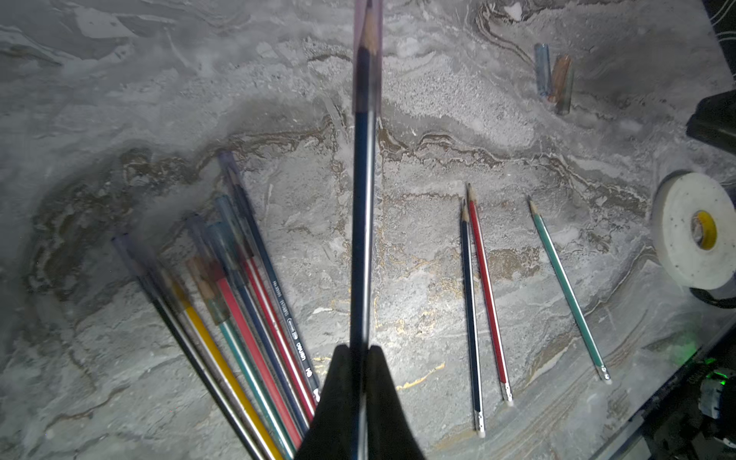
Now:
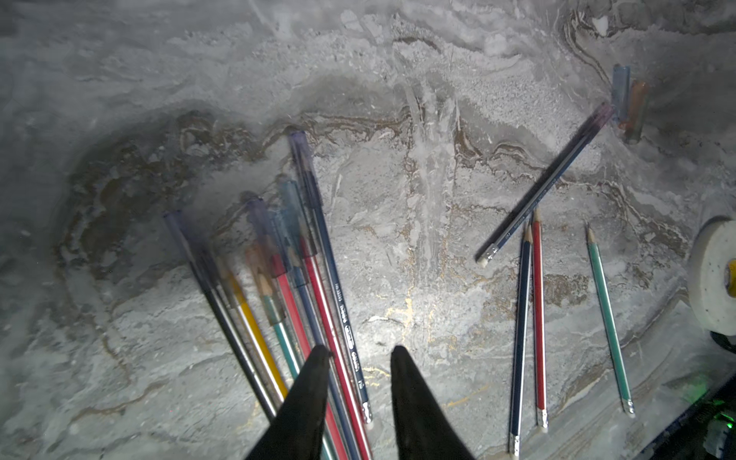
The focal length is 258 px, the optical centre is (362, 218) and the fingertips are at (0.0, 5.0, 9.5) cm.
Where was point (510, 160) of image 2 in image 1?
[437, 148]
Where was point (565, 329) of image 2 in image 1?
[521, 301]
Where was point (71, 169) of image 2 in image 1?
[33, 211]
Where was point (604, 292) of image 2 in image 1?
[555, 260]
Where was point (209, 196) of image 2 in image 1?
[153, 218]
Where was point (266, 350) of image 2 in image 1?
[216, 349]
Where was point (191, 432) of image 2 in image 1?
[154, 430]
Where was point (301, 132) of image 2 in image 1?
[228, 152]
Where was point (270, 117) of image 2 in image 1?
[200, 143]
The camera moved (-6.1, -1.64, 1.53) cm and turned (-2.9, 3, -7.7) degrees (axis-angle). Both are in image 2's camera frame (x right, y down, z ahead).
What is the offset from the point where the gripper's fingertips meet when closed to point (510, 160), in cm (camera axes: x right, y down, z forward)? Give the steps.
Same point in image 1: (437, 148)
Lens distortion: small
With the camera's turn undone = (437, 148) rotated by (2.9, -3, 7.7) degrees = (433, 145)
Parallax in x = 433 − 510 = -77 px
Pixels from centre = 433 − 362 = 71 px
Depth = (focal length × move right − pixels from centre × move ahead) / parallax = (258 × (-6.1) − 71 × 1.53) / (-77) = (-1573.8 − 108.63) / (-77) = -1682.43 / (-77) = 21.8 cm
Right of the camera ≈ 12.6 cm
Down from the camera ≈ -4.6 cm
From the fingertips = (right, down, depth) − fingertips = (12.6, -4.6, 21.8) − (0.0, 5.0, 9.5) = (12.6, -9.6, 12.3) cm
Between the fingers? no
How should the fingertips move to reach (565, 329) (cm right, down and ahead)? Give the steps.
Same point in image 1: (521, 301)
Lens distortion: small
With the camera's turn undone = (521, 301) rotated by (2.9, -3, 7.7) degrees = (490, 303)
Parallax in x = 490 − 565 = -75 px
Pixels from centre = 490 − 362 = 128 px
Depth = (focal length × move right − pixels from centre × move ahead) / parallax = (258 × (-6.1) − 128 × 1.53) / (-75) = (-1573.8 − 195.84) / (-75) = -1769.64 / (-75) = 23.6 cm
Right of the camera ≈ 18.7 cm
Down from the camera ≈ 9.6 cm
From the fingertips = (right, down, depth) − fingertips = (18.7, 9.6, 23.6) − (0.0, 5.0, 9.5) = (18.7, 4.6, 14.1) cm
Between the fingers? no
